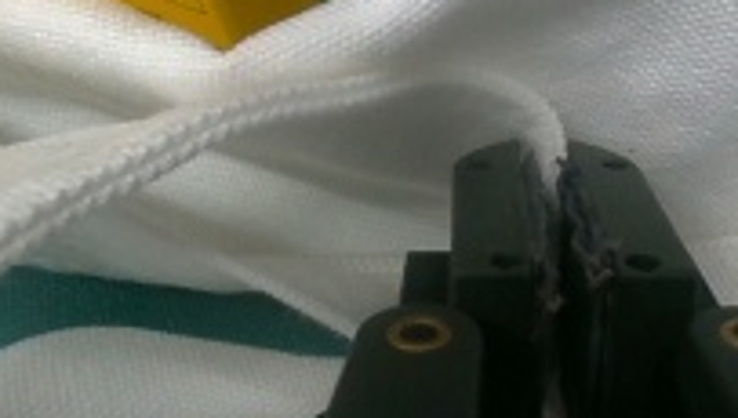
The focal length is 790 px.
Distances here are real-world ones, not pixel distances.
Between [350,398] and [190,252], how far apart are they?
1.88 inches

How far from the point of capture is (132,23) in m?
0.090

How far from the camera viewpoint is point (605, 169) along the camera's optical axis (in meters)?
0.089

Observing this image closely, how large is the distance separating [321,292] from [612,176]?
0.129 feet

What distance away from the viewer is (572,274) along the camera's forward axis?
78mm

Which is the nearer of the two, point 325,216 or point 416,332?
point 416,332

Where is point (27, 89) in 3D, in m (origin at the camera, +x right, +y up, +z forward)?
(-0.040, 0.014, 0.098)

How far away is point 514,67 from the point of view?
0.088m

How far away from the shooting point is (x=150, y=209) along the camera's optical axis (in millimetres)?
101

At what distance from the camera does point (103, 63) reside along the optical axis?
0.298 ft

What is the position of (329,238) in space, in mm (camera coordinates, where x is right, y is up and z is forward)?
(-5, -4, 104)

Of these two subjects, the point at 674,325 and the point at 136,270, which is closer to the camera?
the point at 674,325

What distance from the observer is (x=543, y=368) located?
0.077 metres

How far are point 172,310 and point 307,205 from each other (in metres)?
0.023

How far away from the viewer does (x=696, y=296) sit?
0.069 meters

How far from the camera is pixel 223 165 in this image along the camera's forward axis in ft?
0.321

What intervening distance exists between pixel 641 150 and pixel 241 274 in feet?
0.173

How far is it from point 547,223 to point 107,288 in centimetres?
5.8

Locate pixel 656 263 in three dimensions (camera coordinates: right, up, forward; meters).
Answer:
(0.027, -0.005, 0.071)
